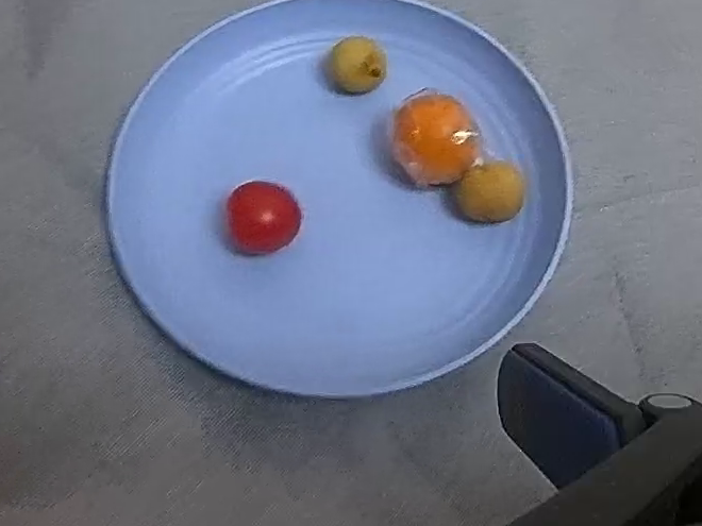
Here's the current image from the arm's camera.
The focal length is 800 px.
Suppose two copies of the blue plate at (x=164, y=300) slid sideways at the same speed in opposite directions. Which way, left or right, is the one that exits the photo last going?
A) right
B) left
A)
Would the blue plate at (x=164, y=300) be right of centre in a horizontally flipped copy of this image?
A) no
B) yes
B)
